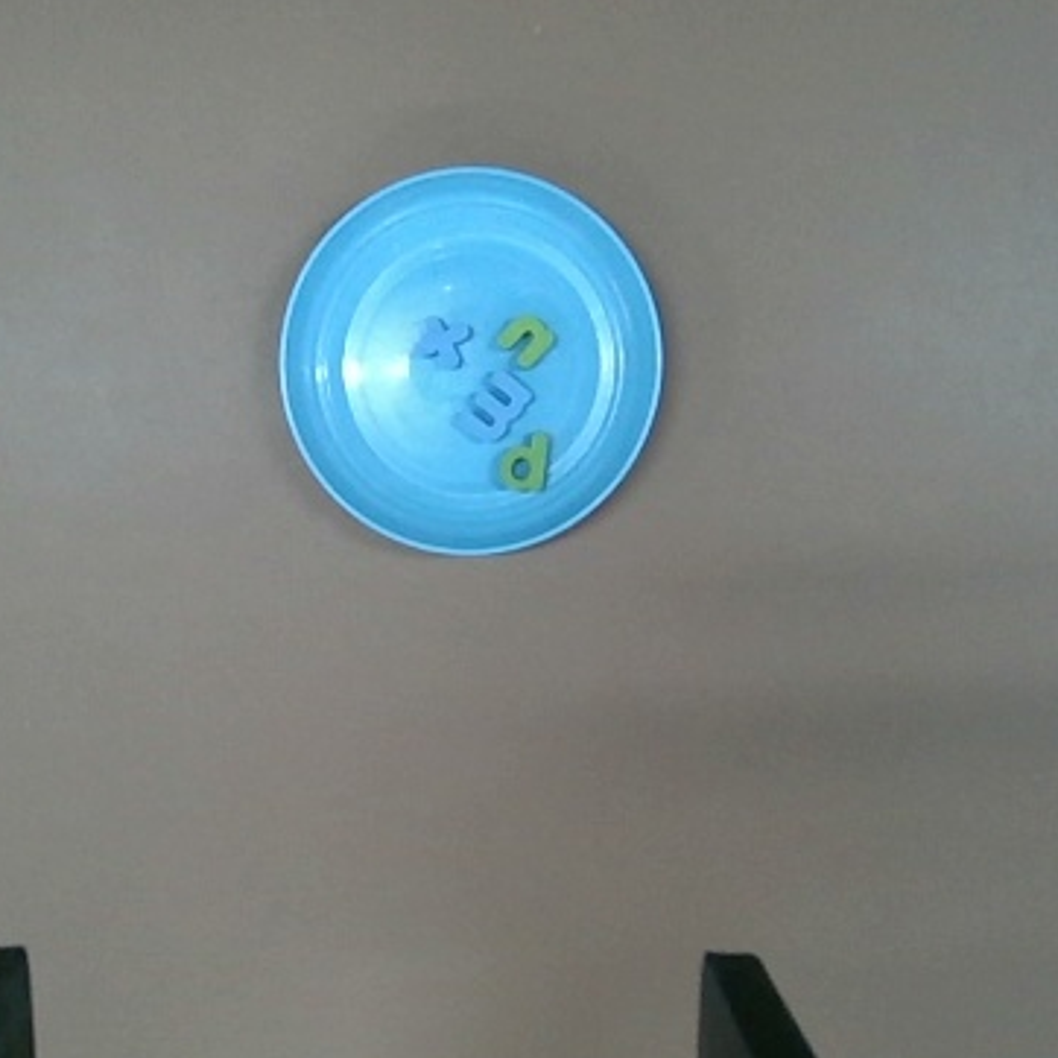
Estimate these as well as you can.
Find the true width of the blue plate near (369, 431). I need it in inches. 7.9 inches
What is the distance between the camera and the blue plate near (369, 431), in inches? 24.2 inches
